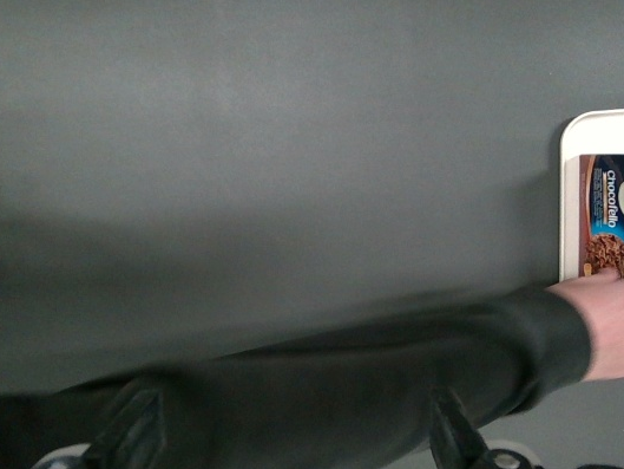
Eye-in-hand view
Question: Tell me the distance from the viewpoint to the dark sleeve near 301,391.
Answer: About 0.228 meters

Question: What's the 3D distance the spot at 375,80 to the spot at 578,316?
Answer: About 0.202 meters

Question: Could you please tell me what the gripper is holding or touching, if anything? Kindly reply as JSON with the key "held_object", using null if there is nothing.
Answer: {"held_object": null}

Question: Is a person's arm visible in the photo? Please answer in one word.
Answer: Yes

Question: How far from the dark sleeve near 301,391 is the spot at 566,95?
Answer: About 0.280 meters

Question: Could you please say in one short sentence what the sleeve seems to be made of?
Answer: The sleeve seems to be made of soft fabric.

